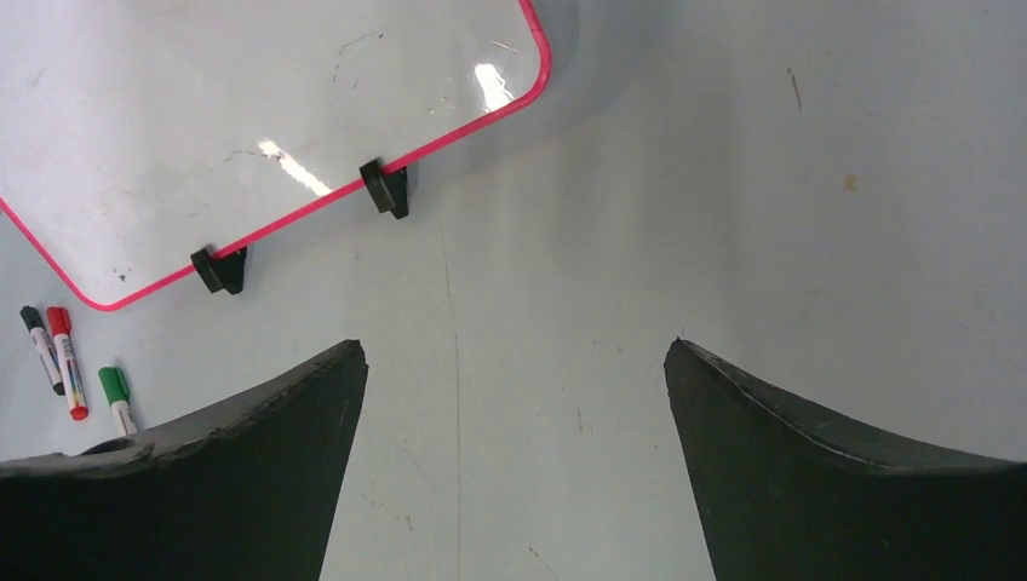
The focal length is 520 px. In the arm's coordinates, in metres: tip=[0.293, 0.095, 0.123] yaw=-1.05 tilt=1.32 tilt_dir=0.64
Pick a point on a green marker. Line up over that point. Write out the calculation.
Green marker: at (112, 378)
Where the gripper would land: (622, 414)
Error right in the picture: about -0.399 m
Error up in the picture: about 0.057 m
Picture right, in the arm's axes = (cos(yaw), sin(yaw)) = (cos(-1.05), sin(-1.05)) = (0.498, -0.867)
Picture up, in the arm's axes = (-sin(yaw), cos(yaw)) = (0.867, 0.498)
Move = error right * picture right + error up * picture up = -0.399 * (0.498, -0.867) + 0.057 * (0.867, 0.498) = (-0.149, 0.374) m
New position = tip + move = (0.293, 0.095) + (-0.149, 0.374) = (0.144, 0.469) m
Distance to move = sqrt((-0.149)^2 + 0.374^2) = 0.403 m
Lined up before moving (within 0.02 m)? 0.403 >= 0.02, so no
